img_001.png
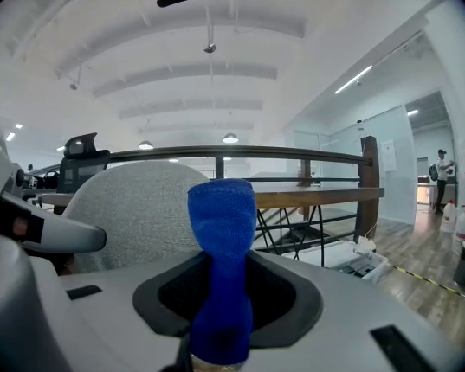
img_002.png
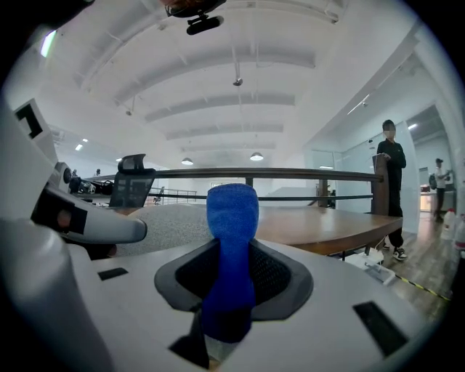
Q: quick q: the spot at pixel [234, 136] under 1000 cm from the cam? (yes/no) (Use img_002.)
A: Yes
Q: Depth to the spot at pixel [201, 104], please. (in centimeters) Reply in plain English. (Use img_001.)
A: Estimated at 398 cm.
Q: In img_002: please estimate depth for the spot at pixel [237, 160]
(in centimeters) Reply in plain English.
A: It's about 663 cm away.
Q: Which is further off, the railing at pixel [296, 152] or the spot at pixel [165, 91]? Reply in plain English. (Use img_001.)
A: the spot at pixel [165, 91]
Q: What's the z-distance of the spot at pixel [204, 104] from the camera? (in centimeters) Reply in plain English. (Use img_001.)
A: Maybe 398 cm.
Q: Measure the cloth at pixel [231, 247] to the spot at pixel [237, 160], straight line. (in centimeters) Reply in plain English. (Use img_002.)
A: Around 674 cm, point to point.
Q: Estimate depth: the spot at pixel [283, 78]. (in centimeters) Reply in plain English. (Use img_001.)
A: It's about 259 cm away.
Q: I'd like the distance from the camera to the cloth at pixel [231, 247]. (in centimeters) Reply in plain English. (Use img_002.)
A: About 10 cm from the camera.
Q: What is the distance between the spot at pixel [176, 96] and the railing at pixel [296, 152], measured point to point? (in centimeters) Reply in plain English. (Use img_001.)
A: roughly 430 cm
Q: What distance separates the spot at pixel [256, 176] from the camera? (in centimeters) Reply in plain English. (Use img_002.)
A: 82 cm.
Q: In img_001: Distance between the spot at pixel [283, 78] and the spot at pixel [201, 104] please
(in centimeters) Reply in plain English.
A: 269 cm or so.
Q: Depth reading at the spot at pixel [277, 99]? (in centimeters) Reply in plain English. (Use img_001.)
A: The spot at pixel [277, 99] sits about 307 cm away.
